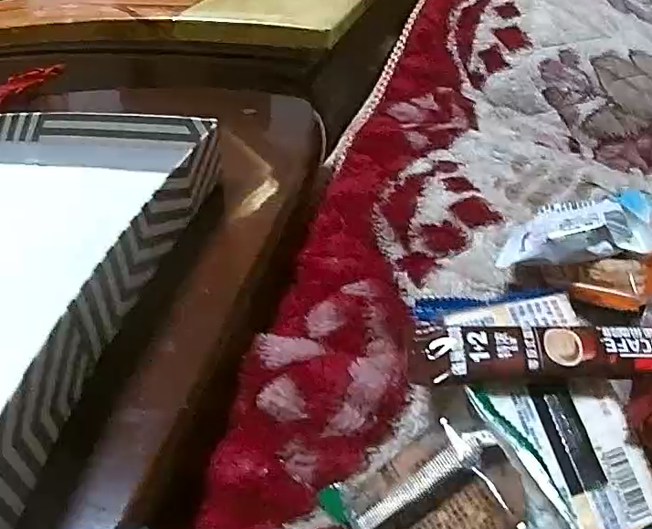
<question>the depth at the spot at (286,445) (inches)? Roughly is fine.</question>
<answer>8</answer>
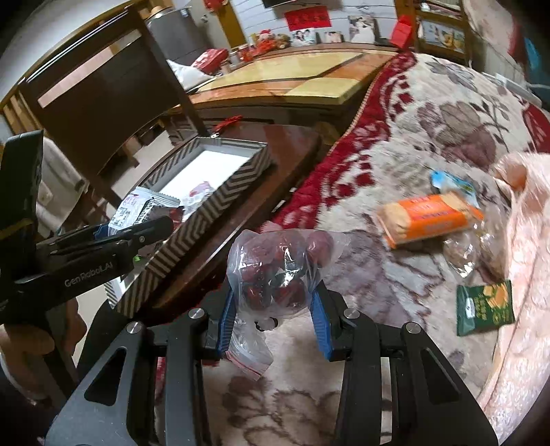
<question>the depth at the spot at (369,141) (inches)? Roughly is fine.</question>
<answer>12</answer>
